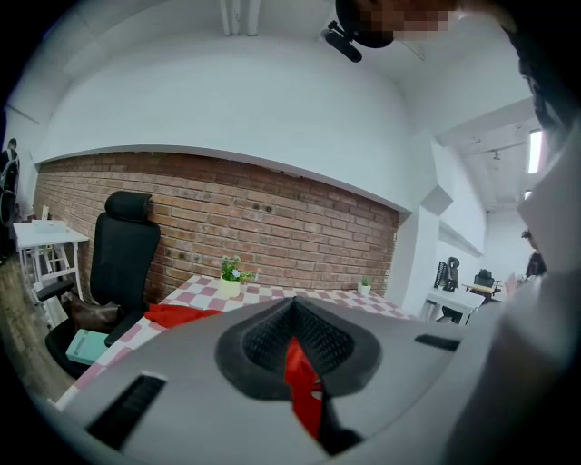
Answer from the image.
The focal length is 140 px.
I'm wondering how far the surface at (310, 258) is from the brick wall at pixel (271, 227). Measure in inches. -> About 12.0 inches
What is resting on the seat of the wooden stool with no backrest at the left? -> The seat at the left is not a wooden stool but a black office chair with a tall back and headrest, and a brown item and a pale green item are resting on it.
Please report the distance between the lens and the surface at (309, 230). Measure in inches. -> About 32.5 inches
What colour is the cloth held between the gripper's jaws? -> Red
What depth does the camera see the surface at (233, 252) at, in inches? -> About 28.8 inches
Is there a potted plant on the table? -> Yes, there is a potted plant on the table.
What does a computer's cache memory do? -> It keeps frequently used data close to the processor so that it can be reached quickly.
